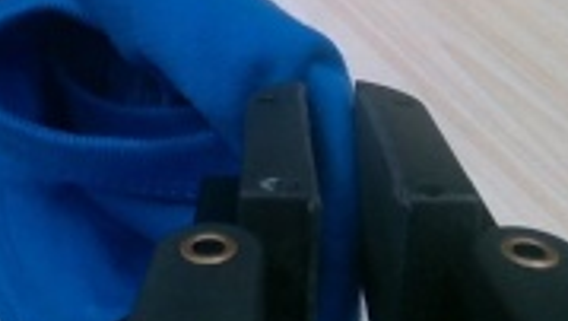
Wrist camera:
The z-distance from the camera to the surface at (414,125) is nine centimetres.
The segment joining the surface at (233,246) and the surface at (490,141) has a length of sixteen centimetres.
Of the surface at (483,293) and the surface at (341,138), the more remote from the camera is the surface at (341,138).
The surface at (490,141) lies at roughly twenty-one centimetres from the camera.
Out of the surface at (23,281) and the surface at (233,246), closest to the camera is the surface at (233,246).
